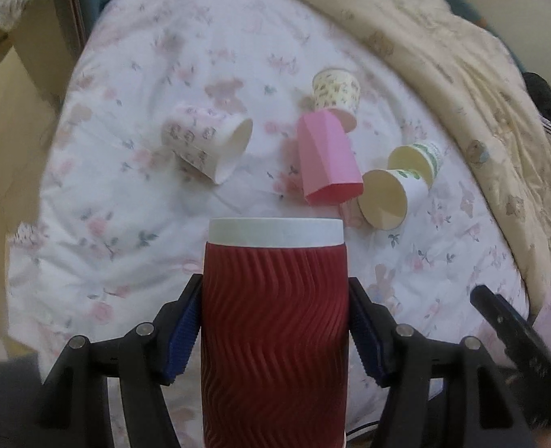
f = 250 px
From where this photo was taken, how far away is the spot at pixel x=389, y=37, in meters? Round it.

0.35 m.

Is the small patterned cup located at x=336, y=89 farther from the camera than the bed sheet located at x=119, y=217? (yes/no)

Yes.

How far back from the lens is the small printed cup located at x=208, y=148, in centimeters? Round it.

20 cm.

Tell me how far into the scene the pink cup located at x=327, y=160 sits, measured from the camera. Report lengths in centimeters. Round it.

24 cm.

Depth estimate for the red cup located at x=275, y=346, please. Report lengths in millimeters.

78 mm.

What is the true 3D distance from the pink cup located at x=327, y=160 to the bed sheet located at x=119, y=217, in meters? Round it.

0.21 m.

